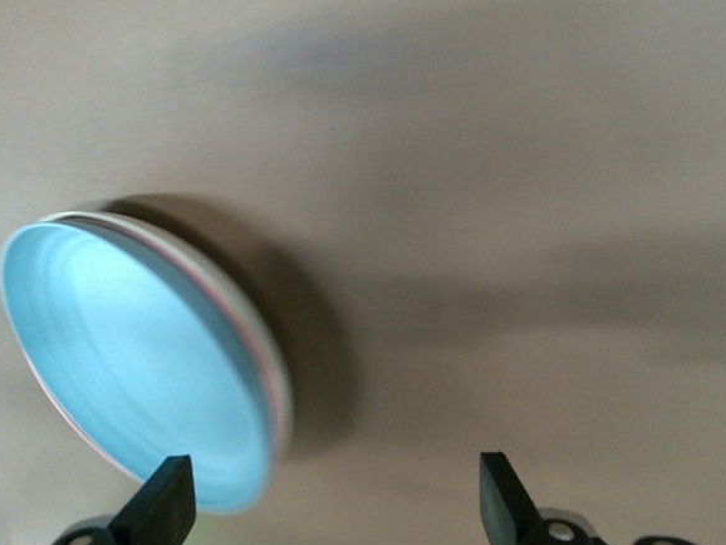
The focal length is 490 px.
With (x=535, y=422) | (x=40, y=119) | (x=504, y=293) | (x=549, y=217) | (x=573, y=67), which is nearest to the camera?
(x=573, y=67)

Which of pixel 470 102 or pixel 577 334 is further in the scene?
pixel 577 334

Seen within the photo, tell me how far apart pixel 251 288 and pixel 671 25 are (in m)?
0.214

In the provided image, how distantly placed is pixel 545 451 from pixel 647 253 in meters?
0.117

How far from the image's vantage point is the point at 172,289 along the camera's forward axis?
0.225 metres

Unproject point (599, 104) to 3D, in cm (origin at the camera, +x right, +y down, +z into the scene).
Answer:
(8.0, -5.6, 16.2)

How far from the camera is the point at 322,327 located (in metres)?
0.262

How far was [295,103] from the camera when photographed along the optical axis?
0.680 feet

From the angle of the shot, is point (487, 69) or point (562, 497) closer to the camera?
point (487, 69)

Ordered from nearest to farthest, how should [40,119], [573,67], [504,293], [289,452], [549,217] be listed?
[573,67]
[549,217]
[504,293]
[40,119]
[289,452]

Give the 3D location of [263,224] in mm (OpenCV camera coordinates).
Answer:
(-50, -24, 245)

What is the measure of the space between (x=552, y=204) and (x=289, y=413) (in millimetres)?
190

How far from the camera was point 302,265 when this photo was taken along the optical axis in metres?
0.247

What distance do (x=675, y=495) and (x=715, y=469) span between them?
0.025 metres

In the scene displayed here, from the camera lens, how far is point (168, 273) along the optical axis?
0.231m

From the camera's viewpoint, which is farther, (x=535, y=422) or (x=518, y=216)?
(x=535, y=422)

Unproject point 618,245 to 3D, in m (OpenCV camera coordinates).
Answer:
(0.096, -0.010, 0.180)

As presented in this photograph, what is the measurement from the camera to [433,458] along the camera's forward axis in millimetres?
275

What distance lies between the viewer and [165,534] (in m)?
0.127

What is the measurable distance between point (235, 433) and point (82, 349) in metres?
0.120

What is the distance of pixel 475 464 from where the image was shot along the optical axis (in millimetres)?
264

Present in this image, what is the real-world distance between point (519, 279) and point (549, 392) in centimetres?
6.1

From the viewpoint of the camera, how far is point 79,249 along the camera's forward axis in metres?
0.280
